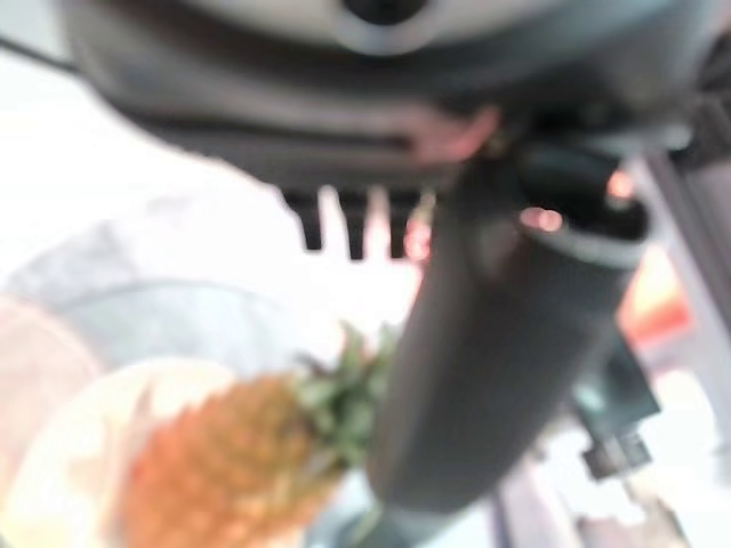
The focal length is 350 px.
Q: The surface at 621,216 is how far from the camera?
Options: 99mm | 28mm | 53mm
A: 53mm
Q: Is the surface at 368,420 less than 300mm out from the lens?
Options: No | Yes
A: Yes
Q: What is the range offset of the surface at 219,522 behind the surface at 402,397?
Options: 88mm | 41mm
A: 88mm
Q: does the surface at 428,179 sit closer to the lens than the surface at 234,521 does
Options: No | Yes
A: Yes
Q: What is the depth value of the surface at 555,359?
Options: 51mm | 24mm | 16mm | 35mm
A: 51mm
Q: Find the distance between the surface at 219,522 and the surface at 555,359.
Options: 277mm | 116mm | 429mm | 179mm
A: 179mm
